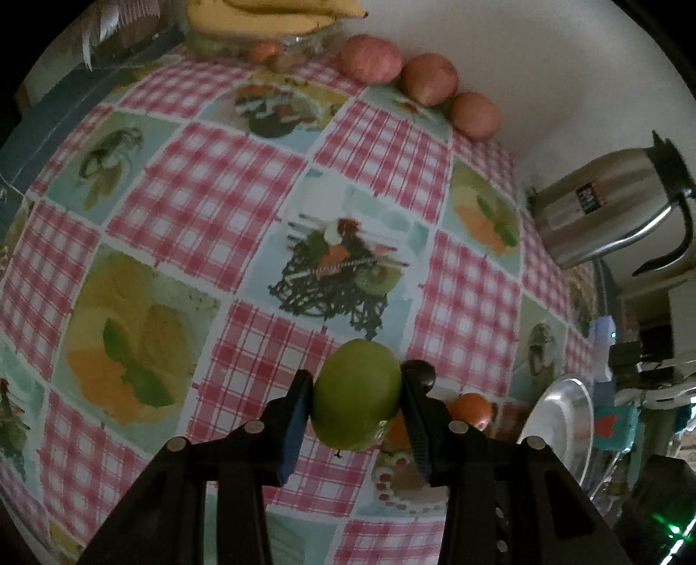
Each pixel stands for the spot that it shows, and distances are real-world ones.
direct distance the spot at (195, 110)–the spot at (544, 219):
43.0 centimetres.
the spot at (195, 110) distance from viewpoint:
16.5 centimetres.
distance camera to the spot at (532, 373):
23.6 centimetres.
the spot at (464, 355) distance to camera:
20.7 centimetres.
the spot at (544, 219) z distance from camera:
28.5 centimetres.
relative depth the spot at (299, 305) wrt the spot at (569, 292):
-12.9 centimetres.
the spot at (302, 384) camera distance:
10.0 centimetres.
